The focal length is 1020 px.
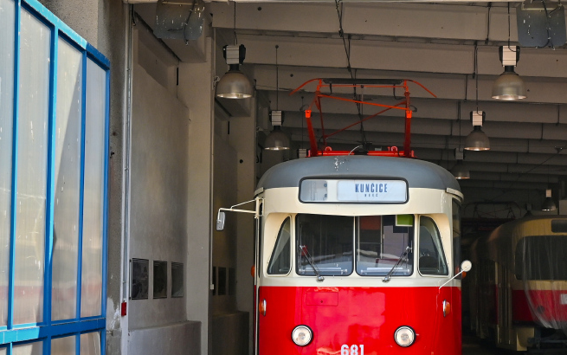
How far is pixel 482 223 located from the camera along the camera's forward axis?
35181 millimetres

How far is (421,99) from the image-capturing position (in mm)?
20081

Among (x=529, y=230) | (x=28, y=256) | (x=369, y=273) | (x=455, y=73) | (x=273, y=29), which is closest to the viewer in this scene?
(x=28, y=256)

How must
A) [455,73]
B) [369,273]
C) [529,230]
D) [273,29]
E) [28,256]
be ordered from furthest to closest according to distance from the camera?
1. [529,230]
2. [455,73]
3. [273,29]
4. [369,273]
5. [28,256]

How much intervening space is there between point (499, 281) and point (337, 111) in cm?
511

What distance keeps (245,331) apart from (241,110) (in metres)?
4.07

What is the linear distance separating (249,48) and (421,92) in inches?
167

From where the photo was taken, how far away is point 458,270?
10515 mm

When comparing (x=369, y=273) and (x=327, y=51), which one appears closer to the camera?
(x=369, y=273)

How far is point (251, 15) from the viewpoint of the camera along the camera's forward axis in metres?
13.8

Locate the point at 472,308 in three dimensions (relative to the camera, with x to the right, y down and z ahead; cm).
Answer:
(510, 355, 2730)

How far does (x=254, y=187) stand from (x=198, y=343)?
5.04 meters

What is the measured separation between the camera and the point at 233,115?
18.0 m

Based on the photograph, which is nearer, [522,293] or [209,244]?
[209,244]

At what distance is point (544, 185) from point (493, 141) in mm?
10228

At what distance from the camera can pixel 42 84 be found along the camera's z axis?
7.37 m

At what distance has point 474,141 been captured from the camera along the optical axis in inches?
671

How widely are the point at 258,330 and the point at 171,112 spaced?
3.76 metres

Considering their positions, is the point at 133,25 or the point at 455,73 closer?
the point at 133,25

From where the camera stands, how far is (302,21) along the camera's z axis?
45.5 ft

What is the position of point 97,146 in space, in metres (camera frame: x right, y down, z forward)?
(-1.60, -0.27, 8.84)

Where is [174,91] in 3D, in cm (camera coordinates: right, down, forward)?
(-147, -116, 1378)

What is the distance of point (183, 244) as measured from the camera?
14120 mm
